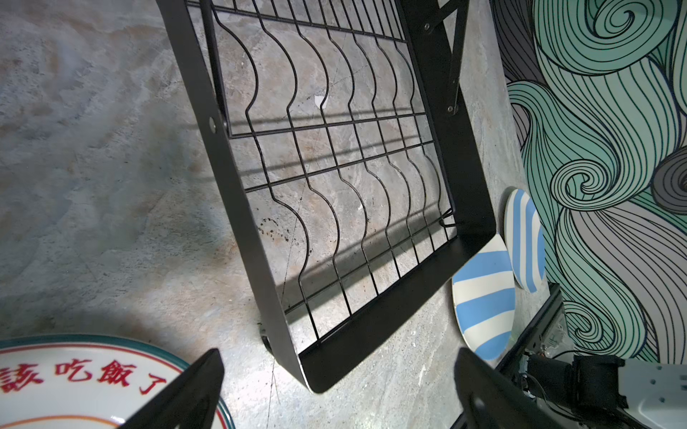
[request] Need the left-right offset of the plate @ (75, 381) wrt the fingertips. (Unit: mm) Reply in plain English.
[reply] 136 mm to the left.
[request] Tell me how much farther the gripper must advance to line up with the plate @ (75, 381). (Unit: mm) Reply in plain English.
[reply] Around 13 mm to go.
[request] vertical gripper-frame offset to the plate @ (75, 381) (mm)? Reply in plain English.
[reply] Target offset 38 mm down.
